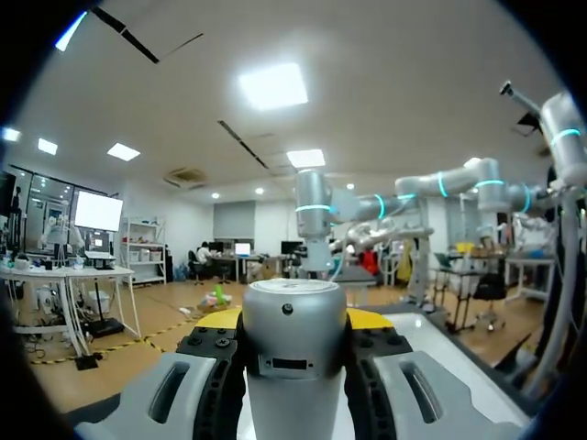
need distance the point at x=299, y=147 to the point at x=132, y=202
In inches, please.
approx. 161.2 inches

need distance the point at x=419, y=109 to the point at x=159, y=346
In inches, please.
approx. 154.4 inches

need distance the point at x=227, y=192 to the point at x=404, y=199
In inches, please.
approx. 193.2 inches

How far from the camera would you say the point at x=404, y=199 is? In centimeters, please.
approx. 72.1 centimeters

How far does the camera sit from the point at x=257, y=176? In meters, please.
approx. 4.166 meters

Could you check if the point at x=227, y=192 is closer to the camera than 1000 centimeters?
yes

